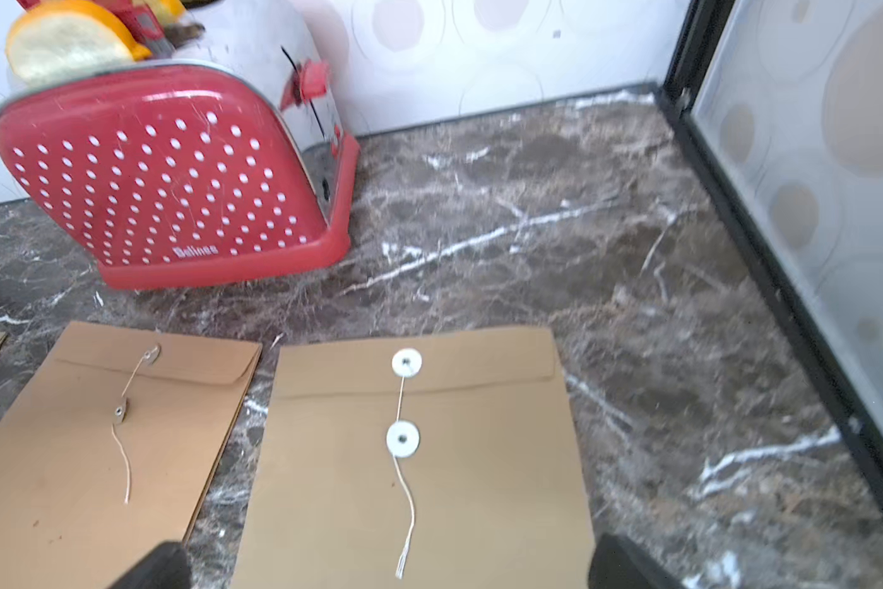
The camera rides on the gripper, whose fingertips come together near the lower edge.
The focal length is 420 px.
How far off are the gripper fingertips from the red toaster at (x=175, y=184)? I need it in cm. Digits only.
34.0
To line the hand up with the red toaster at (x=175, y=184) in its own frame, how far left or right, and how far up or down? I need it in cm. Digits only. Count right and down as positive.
-17.9, -2.6
